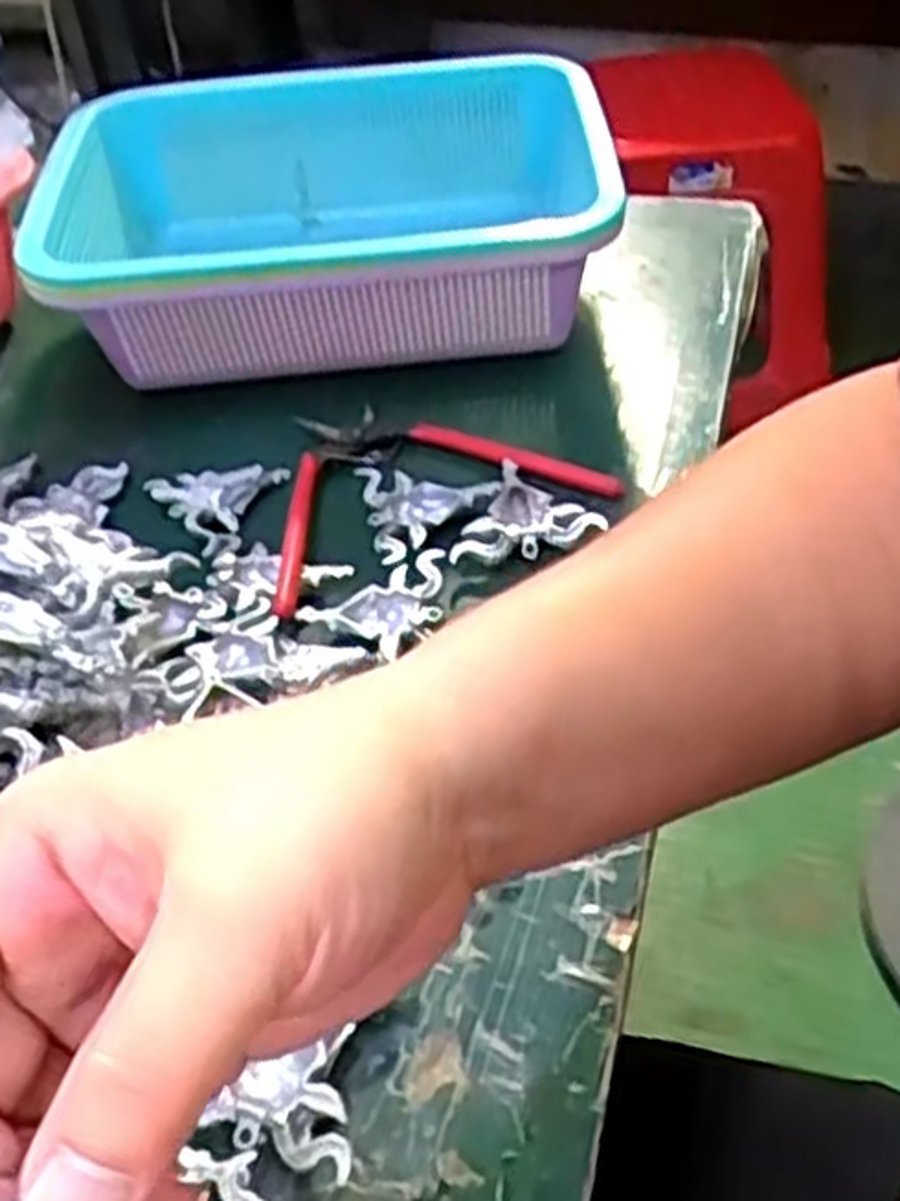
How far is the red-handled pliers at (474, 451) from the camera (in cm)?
52.6
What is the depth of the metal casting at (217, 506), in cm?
51.4
